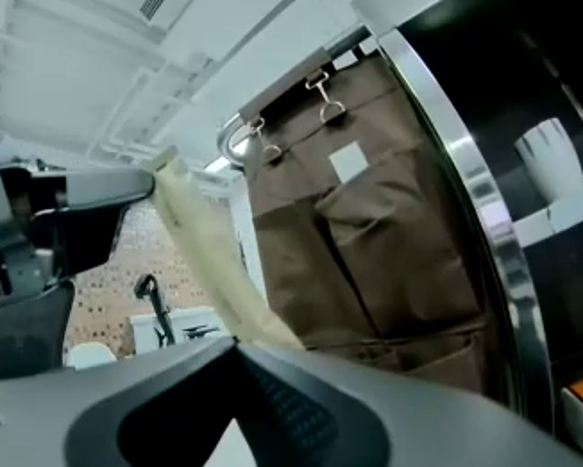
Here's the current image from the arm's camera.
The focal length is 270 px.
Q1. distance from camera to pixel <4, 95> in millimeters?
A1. Roughly 1460 millimeters

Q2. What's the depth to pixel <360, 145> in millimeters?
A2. Roughly 315 millimeters

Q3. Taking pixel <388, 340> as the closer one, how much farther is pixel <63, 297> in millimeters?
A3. Roughly 688 millimeters

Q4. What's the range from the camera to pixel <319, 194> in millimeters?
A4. Roughly 336 millimeters

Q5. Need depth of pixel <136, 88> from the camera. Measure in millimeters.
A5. Roughly 2017 millimeters

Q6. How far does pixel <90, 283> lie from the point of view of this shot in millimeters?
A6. Roughly 2229 millimeters

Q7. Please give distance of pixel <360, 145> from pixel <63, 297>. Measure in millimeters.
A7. Roughly 1389 millimeters

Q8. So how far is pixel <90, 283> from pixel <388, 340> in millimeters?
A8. Roughly 2865 millimeters

